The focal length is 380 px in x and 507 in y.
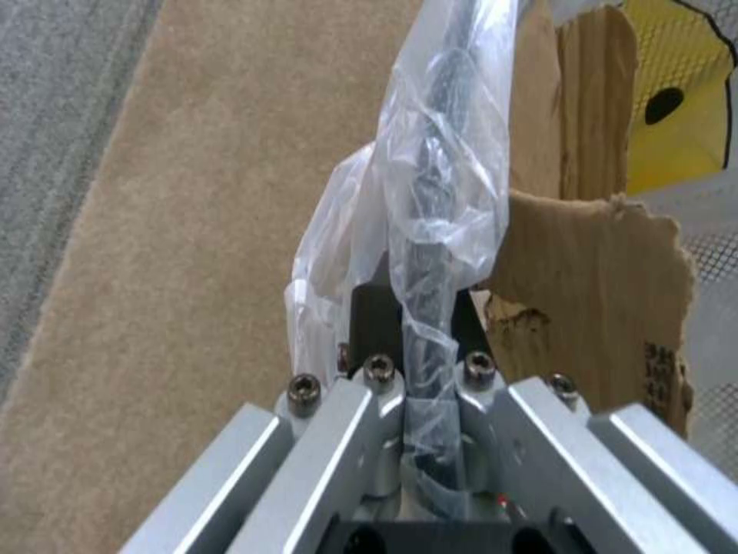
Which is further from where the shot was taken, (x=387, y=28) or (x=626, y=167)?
(x=387, y=28)

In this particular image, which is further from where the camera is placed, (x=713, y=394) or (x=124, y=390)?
(x=124, y=390)

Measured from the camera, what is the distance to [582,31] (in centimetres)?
16.7

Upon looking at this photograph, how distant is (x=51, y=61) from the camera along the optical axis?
1.437ft

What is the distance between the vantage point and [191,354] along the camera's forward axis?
0.35 metres

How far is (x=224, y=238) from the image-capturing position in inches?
15.60

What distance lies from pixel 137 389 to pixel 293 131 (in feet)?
0.88

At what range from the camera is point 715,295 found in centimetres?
18.9

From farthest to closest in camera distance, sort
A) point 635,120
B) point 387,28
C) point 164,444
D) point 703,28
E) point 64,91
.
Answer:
point 387,28, point 64,91, point 164,444, point 635,120, point 703,28

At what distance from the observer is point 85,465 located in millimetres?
311

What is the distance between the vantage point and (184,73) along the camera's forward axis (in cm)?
45.7

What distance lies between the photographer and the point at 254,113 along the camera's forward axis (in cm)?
45.4

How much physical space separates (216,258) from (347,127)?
19.9cm

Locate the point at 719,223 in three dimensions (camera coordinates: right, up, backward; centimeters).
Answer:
(16.9, 2.0, -17.8)

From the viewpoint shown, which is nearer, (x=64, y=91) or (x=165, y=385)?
(x=165, y=385)

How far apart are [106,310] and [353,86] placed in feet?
1.12

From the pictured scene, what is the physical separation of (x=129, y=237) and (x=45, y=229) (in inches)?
3.19

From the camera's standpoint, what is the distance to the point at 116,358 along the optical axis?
13.45 inches

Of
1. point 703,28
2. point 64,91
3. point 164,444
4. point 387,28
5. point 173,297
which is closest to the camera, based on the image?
point 703,28

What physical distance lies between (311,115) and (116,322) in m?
0.27

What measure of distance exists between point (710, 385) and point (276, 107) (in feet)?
1.46

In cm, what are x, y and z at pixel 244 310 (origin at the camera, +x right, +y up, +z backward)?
(-12.3, -2.3, -37.5)

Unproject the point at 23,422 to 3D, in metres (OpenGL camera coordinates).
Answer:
(-0.292, -0.090, -0.315)
